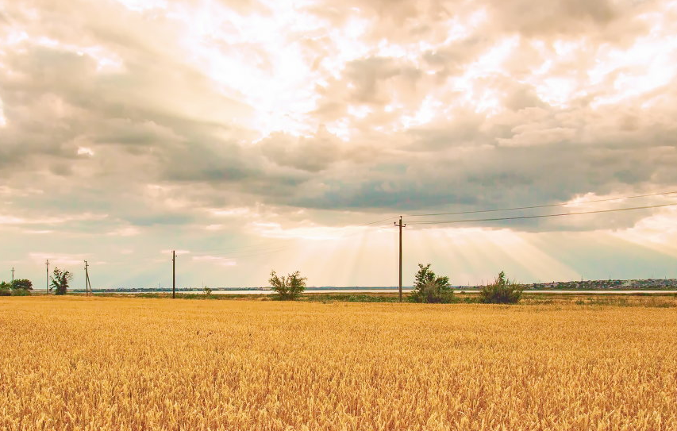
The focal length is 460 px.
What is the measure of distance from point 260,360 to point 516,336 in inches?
340

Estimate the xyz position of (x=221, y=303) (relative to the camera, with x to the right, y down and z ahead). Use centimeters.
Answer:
(-1251, 954, 4840)

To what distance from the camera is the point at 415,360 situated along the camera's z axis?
8.37m

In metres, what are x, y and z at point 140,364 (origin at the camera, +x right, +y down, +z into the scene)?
(-3.42, 2.60, 7.70)

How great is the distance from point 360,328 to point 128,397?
38.8 feet

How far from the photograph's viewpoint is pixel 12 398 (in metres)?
4.94

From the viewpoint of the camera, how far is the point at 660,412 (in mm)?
4891

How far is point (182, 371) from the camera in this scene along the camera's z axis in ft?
22.8

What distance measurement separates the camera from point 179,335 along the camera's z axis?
1317 centimetres

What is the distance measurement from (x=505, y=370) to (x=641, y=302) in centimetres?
5181

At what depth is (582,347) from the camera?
11.5 meters

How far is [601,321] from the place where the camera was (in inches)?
862

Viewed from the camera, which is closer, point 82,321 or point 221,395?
point 221,395

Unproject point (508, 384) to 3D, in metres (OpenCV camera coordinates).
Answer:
(2.32, 2.35, 6.40)

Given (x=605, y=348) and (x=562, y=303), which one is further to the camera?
(x=562, y=303)

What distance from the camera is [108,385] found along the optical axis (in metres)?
5.62

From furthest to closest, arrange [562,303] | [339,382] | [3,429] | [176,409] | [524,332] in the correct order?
[562,303]
[524,332]
[339,382]
[176,409]
[3,429]

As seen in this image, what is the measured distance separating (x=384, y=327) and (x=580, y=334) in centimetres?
631

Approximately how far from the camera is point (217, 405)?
15.4ft

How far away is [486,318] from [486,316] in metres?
2.33

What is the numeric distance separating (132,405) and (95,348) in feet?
20.0

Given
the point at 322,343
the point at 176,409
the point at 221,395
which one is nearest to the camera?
the point at 176,409

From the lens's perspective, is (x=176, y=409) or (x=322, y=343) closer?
(x=176, y=409)
